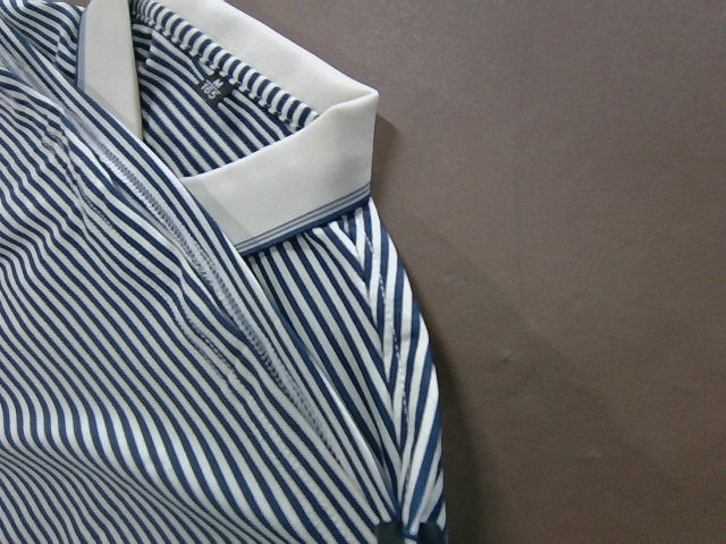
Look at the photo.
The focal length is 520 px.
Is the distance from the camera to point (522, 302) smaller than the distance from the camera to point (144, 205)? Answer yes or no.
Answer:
Yes.
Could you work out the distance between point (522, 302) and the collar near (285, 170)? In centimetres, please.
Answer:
Roughly 10.4 cm.
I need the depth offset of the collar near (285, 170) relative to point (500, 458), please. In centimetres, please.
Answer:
Roughly 3.1 cm.
